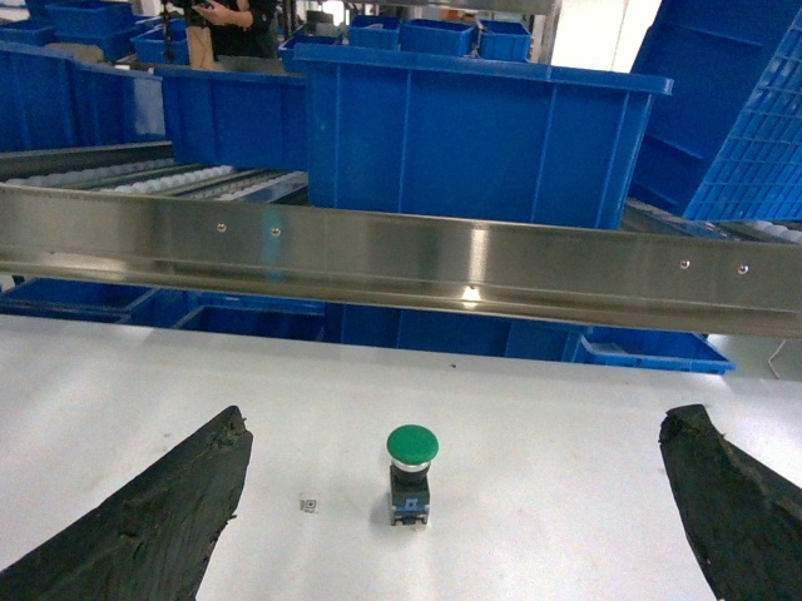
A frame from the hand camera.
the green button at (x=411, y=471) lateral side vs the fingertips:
left
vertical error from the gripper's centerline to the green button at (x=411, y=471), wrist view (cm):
21.7 down
